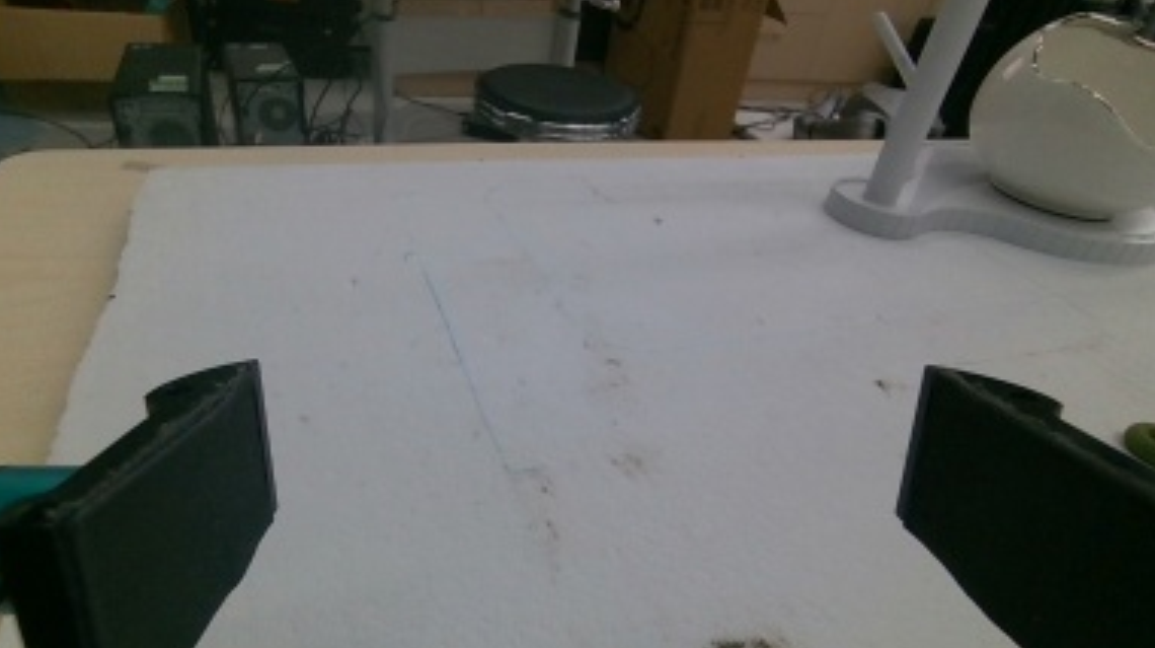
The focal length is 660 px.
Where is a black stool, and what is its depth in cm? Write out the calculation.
Position in the image: (539, 101)
Edge pixels: (475, 101), (636, 101)
Apparent size = 636 − 475 = 161 px
Physical size ≈ 29.8 cm
Depth = focal length × physical size ÷ apparent size = 660 × 29.8 ÷ 161 = 122.2 cm
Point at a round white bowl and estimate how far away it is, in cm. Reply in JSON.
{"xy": [1068, 111], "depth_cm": 37.4}
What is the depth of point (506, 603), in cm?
17.7
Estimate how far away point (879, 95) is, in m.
2.198
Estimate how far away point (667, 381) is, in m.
0.260
